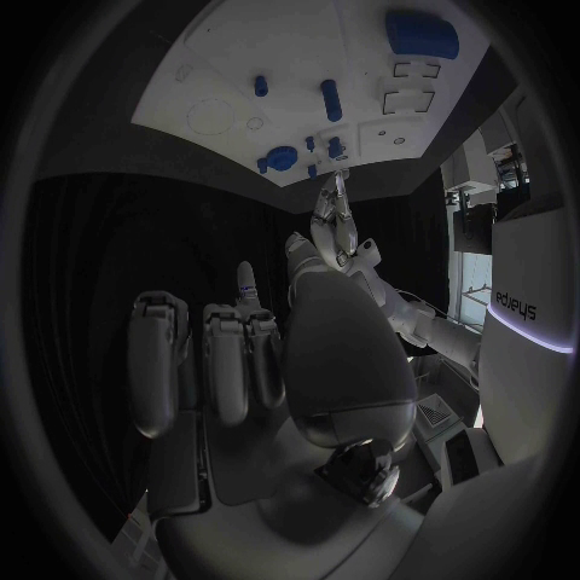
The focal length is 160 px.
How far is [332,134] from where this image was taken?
0.216m

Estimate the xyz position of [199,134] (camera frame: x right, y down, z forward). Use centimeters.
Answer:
(-12.5, -17.8, 17.2)

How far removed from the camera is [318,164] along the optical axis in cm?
33.5

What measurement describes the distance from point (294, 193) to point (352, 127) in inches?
13.24

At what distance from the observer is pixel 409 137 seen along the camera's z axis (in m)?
0.195

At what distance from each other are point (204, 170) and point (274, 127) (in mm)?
167

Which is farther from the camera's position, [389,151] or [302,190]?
[302,190]

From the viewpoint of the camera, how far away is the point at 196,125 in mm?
152

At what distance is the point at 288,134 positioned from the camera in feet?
0.722

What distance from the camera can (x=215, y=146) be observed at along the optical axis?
21.0cm

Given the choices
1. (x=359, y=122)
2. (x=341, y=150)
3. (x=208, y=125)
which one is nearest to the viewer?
(x=208, y=125)

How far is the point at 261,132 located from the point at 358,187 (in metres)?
0.431

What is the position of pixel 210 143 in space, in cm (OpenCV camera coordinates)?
(-11.9, -18.3, 19.8)

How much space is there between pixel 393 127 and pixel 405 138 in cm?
4.9

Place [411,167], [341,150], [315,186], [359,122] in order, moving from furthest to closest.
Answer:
[315,186]
[411,167]
[341,150]
[359,122]

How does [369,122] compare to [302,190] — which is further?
[302,190]

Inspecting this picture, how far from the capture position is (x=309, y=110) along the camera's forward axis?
16.2cm

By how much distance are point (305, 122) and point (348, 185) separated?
13.49 inches

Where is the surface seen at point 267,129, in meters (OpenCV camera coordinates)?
(-0.029, -0.195, 0.202)

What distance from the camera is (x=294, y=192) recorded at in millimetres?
512

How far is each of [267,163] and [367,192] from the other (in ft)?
1.538

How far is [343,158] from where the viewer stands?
11.61 inches

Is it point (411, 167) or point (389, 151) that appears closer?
point (389, 151)
